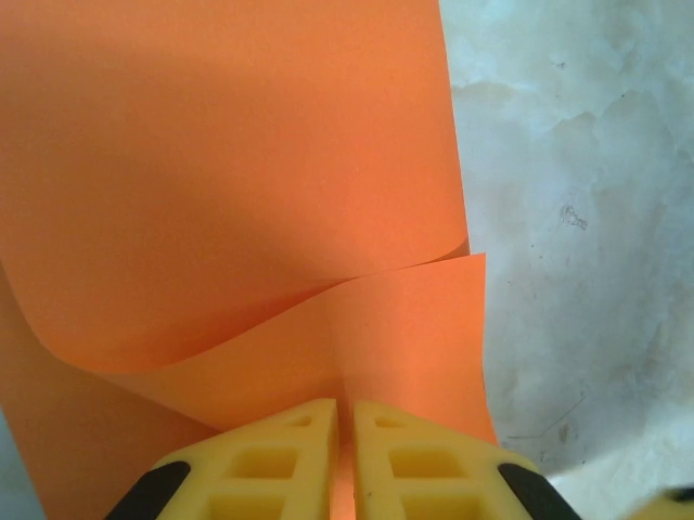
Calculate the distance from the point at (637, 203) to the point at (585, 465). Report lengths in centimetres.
9.3cm
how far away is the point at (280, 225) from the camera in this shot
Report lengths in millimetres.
82mm
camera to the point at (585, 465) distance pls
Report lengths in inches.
5.8in
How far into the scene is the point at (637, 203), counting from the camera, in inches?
5.7in
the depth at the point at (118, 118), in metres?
0.067m
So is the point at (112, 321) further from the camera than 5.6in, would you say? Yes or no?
no
